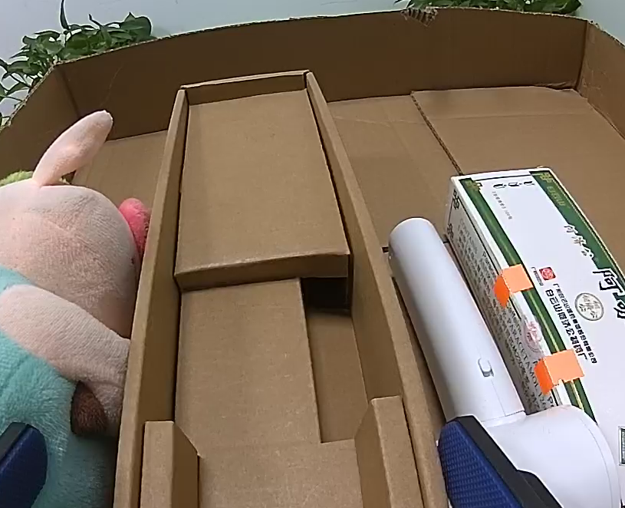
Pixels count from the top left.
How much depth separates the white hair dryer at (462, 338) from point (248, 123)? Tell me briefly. I'd say 7.9 cm.
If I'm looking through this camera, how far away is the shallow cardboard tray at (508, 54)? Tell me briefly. The camera is 34.1 cm from the shallow cardboard tray at (508, 54).
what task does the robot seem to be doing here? probably picking or sorting items in a box
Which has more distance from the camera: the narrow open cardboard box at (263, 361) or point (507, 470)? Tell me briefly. The narrow open cardboard box at (263, 361) lies farther out.
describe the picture A gripper's blue-padded fingers are over a large cardboard box holding a pink and teal plush toy, an empty narrow cardboard tray, a white hair dryer-like object and a white and green printed box.
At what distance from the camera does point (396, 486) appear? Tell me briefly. Depth: 9.7 cm.
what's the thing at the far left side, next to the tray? a pink and teal plush toy
